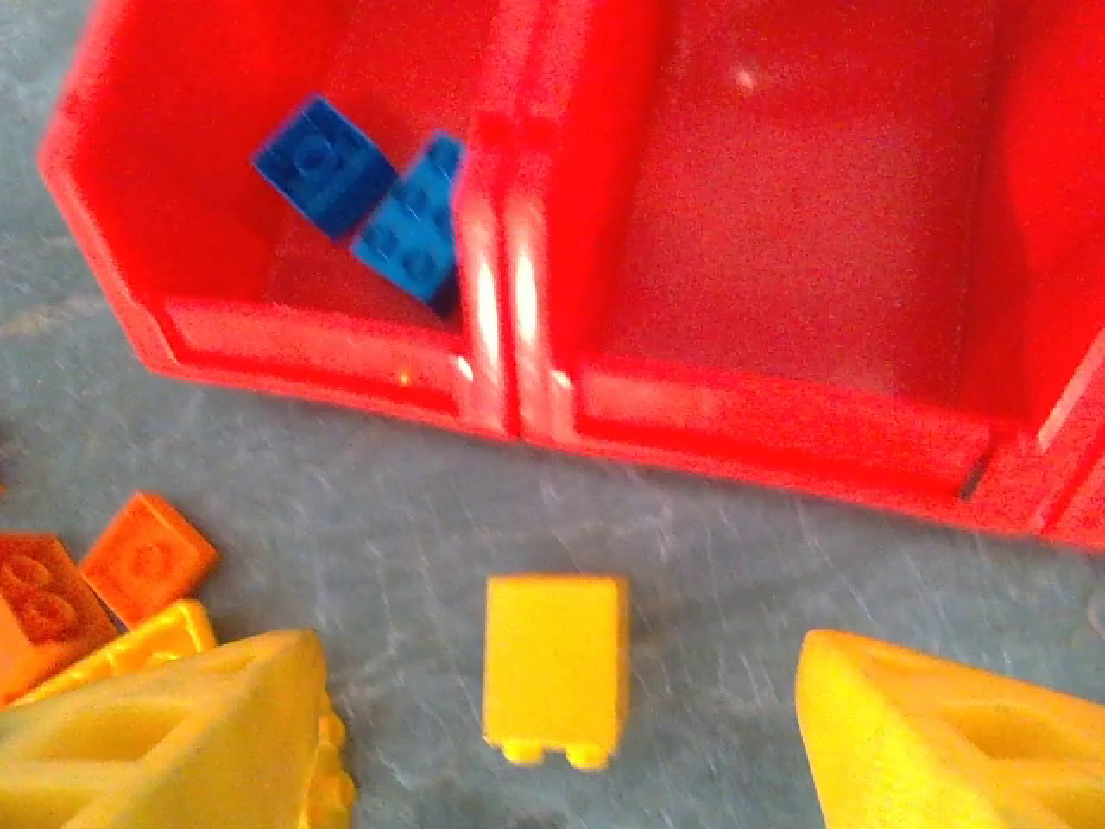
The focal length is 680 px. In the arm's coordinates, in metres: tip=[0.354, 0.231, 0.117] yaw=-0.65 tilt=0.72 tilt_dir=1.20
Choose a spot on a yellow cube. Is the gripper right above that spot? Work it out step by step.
Yellow cube: at (553, 665)
Where the gripper would land: (640, 619)
Error right in the image ≈ -0.019 m
Error up in the image ≈ -0.010 m
Image right, in the arm's axes = (cos(yaw), sin(yaw)) = (cos(-0.65), sin(-0.65)) = (0.796, -0.605)
Image up, in the arm's axes = (-sin(yaw), cos(yaw)) = (0.605, 0.796)
Move = error right × image right + error up × image up = -0.019 × (0.796, -0.605) + (-0.010) × (0.605, 0.796) = (-0.021, 0.004) m
New position = tip + move = (0.354, 0.231) + (-0.021, 0.004) = (0.333, 0.235) m
Length of the move = √((-0.021)² + 0.004²) = 0.021 m
Lined up (within 0.02 m)? 0.021 ≥ 0.02, so no
